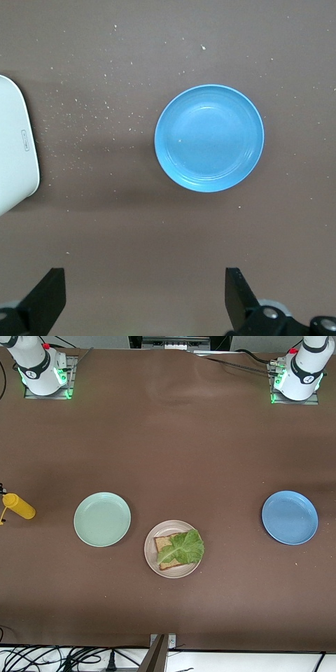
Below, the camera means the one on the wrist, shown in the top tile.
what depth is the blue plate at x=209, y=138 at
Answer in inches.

20.0 in from the camera.

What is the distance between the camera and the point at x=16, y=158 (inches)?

It's about 17.3 in away.

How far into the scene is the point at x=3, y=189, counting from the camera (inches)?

Estimated at 15.8 in.

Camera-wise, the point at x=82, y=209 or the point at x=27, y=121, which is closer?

Closer: the point at x=27, y=121

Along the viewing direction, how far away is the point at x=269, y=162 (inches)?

Around 20.9 in.

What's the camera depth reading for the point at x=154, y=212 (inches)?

Looks like 22.0 in.

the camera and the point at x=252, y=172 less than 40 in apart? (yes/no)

Yes

